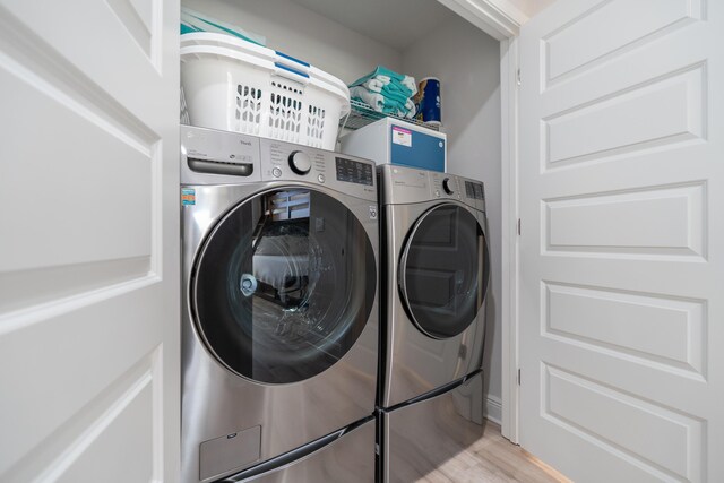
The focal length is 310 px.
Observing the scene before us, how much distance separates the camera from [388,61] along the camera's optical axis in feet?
7.23

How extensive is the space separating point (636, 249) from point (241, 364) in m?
1.34

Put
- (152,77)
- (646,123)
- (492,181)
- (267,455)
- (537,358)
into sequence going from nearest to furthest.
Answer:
(152,77) < (267,455) < (646,123) < (537,358) < (492,181)

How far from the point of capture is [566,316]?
4.22ft

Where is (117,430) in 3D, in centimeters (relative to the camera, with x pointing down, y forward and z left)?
(25, 42, 33)

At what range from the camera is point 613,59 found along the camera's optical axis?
1146 mm

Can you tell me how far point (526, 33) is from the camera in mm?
1435

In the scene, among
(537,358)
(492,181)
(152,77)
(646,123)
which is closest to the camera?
(152,77)

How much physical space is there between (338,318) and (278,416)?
33cm

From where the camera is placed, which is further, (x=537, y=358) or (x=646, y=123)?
(x=537, y=358)

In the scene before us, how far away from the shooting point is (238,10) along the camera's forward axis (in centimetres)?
159

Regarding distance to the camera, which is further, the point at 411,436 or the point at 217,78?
the point at 411,436

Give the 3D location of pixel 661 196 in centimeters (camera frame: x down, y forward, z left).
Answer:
(-15, 103, -99)

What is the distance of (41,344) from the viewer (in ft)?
0.89

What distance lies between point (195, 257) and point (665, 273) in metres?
1.42

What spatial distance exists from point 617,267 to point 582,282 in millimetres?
131

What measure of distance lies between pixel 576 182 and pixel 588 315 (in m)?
0.52

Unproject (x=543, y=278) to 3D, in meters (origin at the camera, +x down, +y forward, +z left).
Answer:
(0.16, 1.37, -0.80)

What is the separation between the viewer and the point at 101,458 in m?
0.38

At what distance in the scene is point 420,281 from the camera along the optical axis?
4.01 feet

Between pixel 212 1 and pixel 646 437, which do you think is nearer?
pixel 646 437

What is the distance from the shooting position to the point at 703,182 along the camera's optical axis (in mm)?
948

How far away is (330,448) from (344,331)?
1.23 feet
